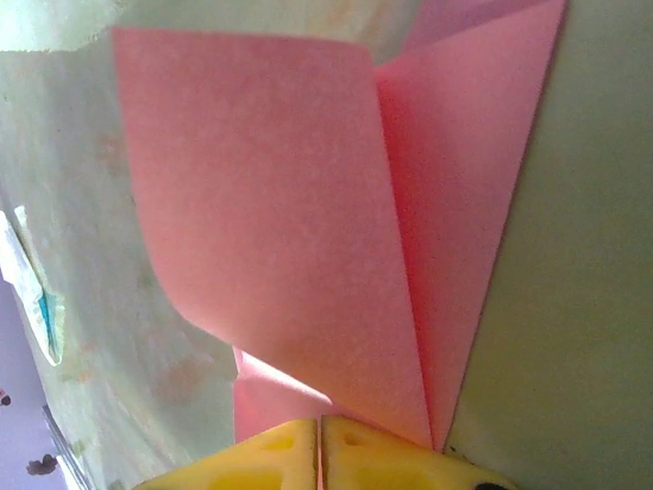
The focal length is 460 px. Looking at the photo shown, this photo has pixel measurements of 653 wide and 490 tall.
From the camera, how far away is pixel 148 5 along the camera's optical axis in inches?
4.28

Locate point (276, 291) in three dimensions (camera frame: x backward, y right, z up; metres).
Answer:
(-0.082, -0.009, -0.008)

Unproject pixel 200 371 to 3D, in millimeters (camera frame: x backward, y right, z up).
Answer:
(-144, -40, -40)

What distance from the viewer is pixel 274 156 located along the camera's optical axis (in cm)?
7.2

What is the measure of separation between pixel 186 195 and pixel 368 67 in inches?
1.63

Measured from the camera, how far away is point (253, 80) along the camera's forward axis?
0.227 ft

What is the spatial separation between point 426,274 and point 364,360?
1.9cm

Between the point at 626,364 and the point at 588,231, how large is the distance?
1.5cm

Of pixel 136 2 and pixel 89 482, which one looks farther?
pixel 89 482

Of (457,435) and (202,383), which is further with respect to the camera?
(202,383)

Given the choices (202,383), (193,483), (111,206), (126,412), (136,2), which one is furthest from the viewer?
(126,412)

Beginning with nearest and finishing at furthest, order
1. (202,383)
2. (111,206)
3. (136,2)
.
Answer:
(136,2), (202,383), (111,206)

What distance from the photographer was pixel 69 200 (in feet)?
0.698

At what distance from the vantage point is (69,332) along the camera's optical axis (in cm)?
30.7

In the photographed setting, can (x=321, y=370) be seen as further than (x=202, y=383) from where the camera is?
No

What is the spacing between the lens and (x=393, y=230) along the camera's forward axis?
0.069m

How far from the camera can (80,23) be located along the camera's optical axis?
0.144 meters

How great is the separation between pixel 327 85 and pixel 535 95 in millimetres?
28

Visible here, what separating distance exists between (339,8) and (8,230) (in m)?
0.407

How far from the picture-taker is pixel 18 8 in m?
0.194

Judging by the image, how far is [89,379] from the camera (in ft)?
0.980

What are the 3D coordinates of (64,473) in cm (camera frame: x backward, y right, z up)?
(-62.7, -36.9, -32.3)
